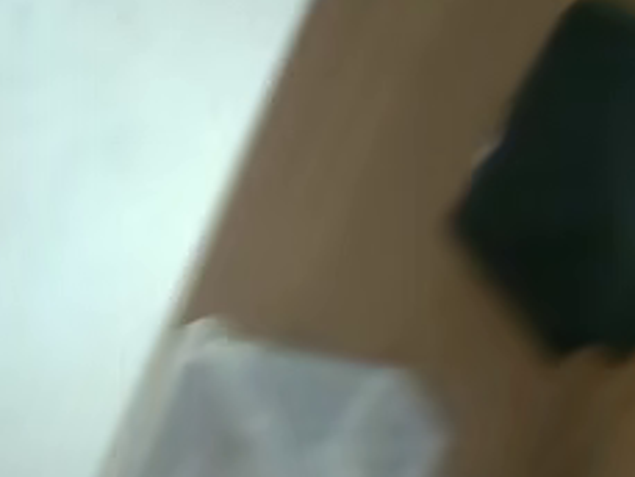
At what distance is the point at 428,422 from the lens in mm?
526

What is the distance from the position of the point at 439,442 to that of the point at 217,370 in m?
0.140

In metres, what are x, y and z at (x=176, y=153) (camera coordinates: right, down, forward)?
(-0.105, -0.063, 0.733)

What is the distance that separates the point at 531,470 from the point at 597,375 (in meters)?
0.066

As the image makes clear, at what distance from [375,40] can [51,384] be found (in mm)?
420

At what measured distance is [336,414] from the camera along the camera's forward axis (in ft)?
1.803

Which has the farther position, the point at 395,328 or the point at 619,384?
the point at 395,328

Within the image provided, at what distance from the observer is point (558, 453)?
0.442 m

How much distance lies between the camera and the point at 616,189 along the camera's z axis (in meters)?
0.395

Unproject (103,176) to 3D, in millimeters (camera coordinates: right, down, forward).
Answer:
(-156, -45, 721)

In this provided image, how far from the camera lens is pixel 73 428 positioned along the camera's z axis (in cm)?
85.3

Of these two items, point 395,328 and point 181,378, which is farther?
point 395,328

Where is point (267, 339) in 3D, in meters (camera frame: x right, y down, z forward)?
(-0.035, 0.077, 0.683)

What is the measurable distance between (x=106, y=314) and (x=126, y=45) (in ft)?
0.786

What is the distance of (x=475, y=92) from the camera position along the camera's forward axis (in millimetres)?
532

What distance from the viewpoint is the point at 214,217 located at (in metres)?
0.776

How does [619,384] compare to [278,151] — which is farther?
[278,151]

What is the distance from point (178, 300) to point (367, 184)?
27.1 cm

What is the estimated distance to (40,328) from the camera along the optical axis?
2.549 ft

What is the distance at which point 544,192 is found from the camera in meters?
0.433

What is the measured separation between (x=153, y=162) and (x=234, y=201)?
0.069m

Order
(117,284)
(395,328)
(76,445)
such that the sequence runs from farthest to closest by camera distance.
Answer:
(76,445), (117,284), (395,328)

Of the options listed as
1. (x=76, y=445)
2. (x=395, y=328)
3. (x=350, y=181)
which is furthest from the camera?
(x=76, y=445)
